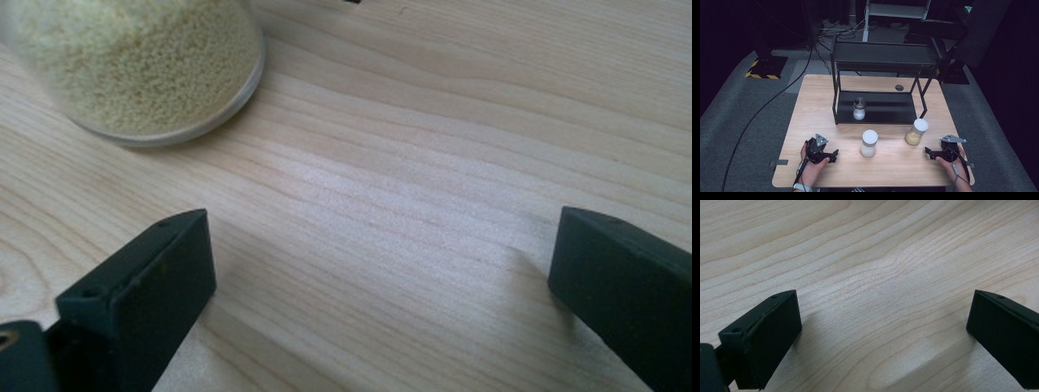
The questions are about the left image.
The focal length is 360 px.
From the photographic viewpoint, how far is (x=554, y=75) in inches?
6.14

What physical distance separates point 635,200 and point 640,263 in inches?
3.14

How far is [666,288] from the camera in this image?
6.3 cm

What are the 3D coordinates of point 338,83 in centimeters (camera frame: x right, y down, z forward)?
(-0.3, -5.0, 15.8)

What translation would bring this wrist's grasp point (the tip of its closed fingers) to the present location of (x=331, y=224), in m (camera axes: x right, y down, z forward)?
(-0.014, 0.004, 0.019)

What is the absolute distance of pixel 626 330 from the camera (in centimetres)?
7.1

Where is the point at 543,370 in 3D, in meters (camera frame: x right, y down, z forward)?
(0.060, 0.053, 0.108)

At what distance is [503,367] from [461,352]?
0.013m

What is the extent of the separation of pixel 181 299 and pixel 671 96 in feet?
0.650

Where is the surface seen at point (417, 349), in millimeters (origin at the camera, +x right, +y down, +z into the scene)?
(22, 49, 112)

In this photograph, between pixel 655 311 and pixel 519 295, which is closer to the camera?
pixel 655 311

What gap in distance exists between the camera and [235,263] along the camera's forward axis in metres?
0.126

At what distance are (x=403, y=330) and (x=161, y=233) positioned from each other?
0.078 meters

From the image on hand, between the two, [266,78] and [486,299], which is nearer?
[486,299]

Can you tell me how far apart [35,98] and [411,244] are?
0.593 feet

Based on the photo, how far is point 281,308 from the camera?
0.119m

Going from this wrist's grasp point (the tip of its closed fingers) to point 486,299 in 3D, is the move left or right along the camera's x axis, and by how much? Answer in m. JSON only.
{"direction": "right", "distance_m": 0.038}

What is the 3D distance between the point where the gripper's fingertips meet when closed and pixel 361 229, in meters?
0.018

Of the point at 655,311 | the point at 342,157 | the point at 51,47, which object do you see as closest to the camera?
the point at 655,311

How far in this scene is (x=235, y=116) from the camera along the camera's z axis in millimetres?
153

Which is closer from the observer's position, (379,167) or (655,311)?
(655,311)

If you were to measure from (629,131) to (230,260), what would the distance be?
0.163 metres

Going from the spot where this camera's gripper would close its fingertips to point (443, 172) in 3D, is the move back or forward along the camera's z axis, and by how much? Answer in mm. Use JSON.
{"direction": "forward", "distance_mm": 25}

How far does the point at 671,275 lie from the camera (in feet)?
0.203

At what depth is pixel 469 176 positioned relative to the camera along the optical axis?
0.447 feet

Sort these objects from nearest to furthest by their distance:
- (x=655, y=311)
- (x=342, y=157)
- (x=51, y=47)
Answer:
(x=655, y=311), (x=51, y=47), (x=342, y=157)

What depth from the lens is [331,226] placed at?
131 mm
